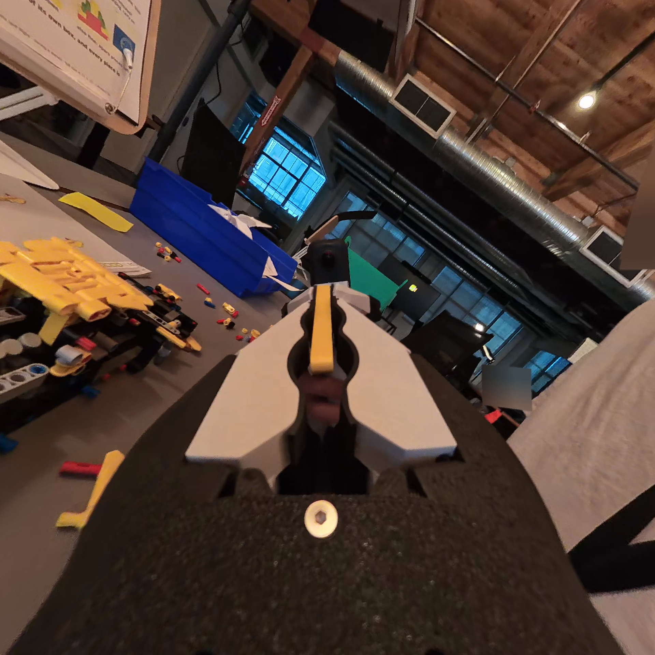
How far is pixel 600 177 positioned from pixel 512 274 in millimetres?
2284

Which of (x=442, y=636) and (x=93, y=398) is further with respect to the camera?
(x=93, y=398)

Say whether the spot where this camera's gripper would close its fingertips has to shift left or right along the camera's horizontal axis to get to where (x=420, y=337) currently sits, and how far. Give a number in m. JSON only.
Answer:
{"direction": "right", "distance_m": 0.485}

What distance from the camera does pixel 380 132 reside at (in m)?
4.797

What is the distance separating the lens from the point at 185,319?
27.8 centimetres

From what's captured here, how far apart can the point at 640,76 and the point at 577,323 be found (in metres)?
3.867

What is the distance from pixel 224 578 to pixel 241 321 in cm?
40.6

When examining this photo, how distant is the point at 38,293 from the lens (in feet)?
0.424

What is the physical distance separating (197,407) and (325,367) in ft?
0.145

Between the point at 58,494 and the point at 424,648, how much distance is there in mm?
168

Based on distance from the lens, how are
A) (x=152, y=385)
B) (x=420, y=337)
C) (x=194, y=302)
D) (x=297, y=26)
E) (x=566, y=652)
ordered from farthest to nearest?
(x=297, y=26)
(x=420, y=337)
(x=194, y=302)
(x=152, y=385)
(x=566, y=652)

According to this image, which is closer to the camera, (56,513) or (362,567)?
(362,567)

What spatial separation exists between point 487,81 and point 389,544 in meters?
4.414

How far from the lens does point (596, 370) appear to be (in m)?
0.264

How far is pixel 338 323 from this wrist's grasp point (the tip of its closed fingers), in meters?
0.032

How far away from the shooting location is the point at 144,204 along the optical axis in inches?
19.72

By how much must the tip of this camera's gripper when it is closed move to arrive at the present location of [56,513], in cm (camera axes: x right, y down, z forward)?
(-12.0, 9.7, -3.1)

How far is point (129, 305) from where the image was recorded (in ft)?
0.540

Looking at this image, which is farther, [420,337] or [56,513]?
[420,337]

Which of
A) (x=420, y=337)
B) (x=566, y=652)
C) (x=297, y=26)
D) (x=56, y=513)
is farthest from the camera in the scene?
(x=297, y=26)

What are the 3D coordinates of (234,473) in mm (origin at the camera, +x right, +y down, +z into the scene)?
(-21, 33, 62)

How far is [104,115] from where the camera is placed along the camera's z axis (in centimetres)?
35.2

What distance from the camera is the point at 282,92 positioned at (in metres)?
3.855

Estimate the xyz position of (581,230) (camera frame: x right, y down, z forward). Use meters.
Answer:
(2.854, -1.092, 3.092)

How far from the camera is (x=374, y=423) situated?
71 mm

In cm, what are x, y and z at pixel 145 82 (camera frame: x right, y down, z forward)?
(-26.7, -36.1, 40.4)

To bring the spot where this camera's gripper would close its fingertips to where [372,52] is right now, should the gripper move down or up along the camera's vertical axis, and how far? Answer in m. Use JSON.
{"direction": "up", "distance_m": 0.663}
